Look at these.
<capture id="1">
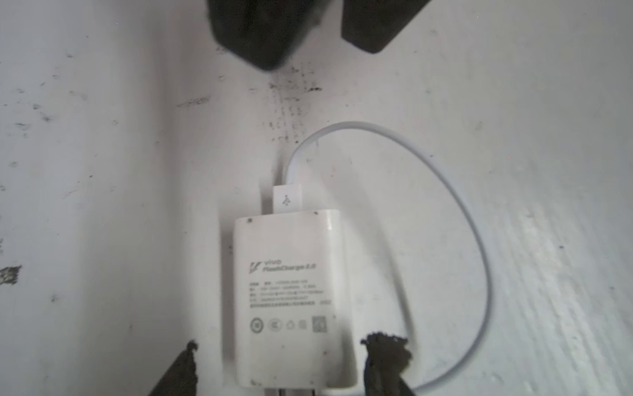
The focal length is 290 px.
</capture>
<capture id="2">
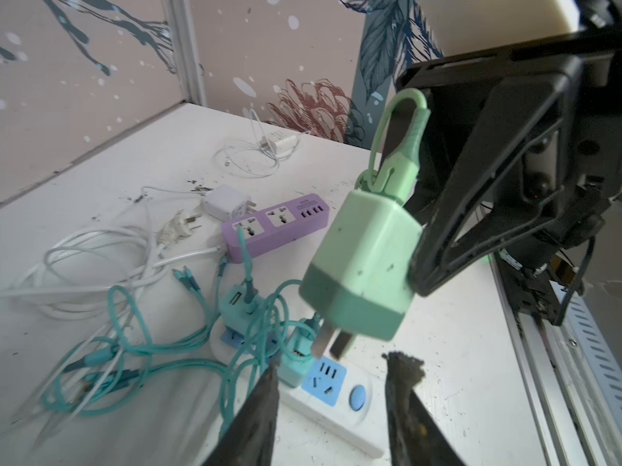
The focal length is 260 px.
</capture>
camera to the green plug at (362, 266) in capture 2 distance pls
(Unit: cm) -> Around 8 cm
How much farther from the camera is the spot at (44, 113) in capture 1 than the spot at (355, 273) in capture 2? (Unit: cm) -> 9 cm
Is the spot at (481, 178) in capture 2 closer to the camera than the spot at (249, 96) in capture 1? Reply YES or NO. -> YES
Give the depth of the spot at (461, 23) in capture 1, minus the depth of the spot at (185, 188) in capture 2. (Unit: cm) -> -31 cm
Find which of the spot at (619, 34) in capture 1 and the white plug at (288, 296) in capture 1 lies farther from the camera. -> The spot at (619, 34) in capture 1
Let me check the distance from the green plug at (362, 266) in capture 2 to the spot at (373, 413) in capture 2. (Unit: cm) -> Around 20 cm
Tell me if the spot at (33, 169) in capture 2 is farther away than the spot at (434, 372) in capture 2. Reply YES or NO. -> YES
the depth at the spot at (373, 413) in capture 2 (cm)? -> Around 23 cm
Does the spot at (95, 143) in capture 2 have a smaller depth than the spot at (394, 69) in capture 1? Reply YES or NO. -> NO
